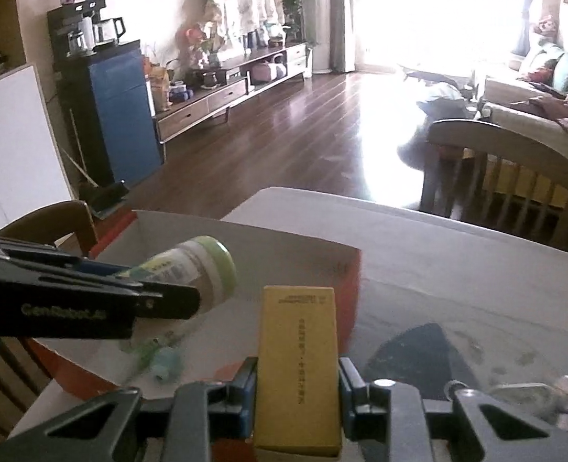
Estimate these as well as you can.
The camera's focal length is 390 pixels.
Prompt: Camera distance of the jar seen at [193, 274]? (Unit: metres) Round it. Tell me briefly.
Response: The depth of the jar seen at [193, 274] is 0.2 m.

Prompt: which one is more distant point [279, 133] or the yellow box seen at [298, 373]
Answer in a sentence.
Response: Comparing how far point [279, 133] and the yellow box seen at [298, 373] are from the camera, the farther is point [279, 133].

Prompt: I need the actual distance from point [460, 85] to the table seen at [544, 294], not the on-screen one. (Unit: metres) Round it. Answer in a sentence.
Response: The Euclidean distance from point [460, 85] to the table seen at [544, 294] measures 2.8 m.

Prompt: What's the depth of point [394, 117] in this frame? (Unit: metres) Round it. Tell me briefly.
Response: The depth of point [394, 117] is 3.3 m.

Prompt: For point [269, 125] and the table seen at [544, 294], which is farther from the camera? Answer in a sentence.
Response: Of point [269, 125] and the table seen at [544, 294], the more remote from the camera is point [269, 125].

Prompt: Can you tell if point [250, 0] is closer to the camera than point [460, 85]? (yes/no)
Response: No

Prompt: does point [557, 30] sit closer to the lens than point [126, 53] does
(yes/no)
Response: No

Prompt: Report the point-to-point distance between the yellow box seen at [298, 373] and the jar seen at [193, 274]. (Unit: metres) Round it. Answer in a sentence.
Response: The yellow box seen at [298, 373] and the jar seen at [193, 274] are 0.1 m apart.

